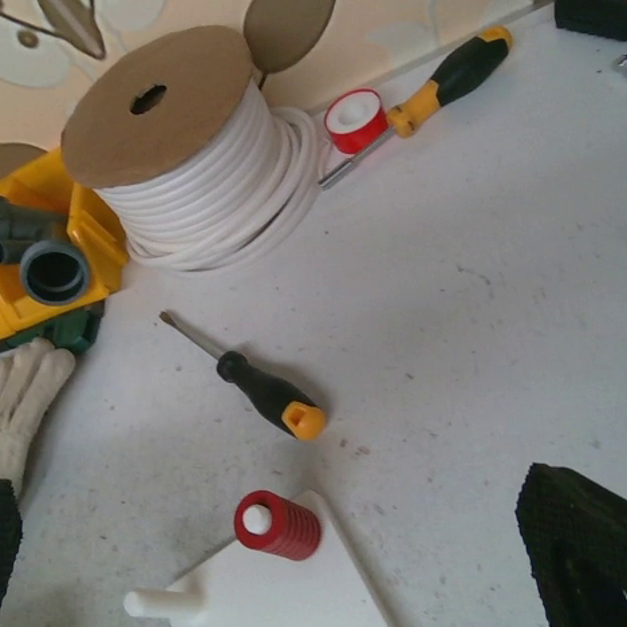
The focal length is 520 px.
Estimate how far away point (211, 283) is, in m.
0.454
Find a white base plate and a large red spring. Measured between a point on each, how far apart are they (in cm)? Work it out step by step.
White base plate: at (263, 596), depth ≈ 31.0 cm
Large red spring: at (272, 523), depth ≈ 26.0 cm
Difference across the image ≈ 6.4 cm
Depth difference = 31.0 - 26.0 = 5.0 cm
Distance = sqrt(difference across the image^2 + depth difference^2) = sqrt(6.4^2 + 5.0^2) = 8.1 cm
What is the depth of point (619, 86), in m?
0.360
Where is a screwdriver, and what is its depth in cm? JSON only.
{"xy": [280, 402], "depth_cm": 33.6}
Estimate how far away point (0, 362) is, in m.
0.514
